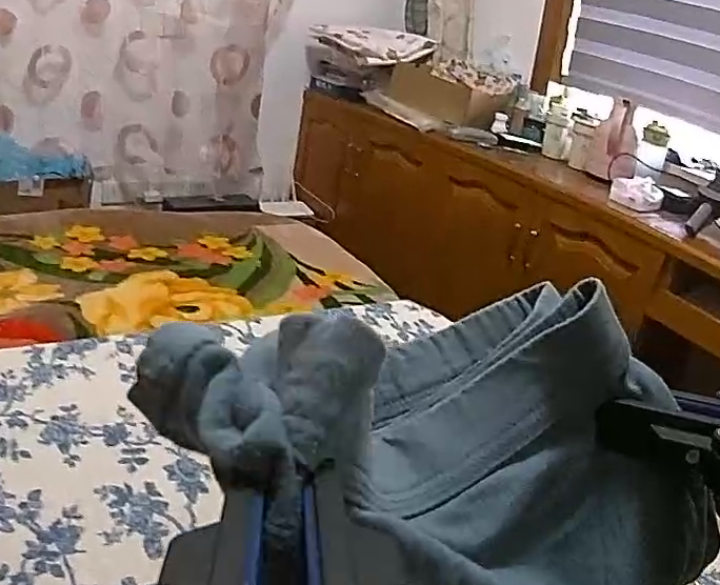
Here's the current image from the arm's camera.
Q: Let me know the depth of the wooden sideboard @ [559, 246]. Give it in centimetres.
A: Approx. 156 centimetres
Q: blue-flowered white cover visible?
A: Yes
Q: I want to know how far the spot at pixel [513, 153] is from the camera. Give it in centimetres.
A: Approx. 183 centimetres
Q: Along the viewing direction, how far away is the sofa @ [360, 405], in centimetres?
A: Not in the image
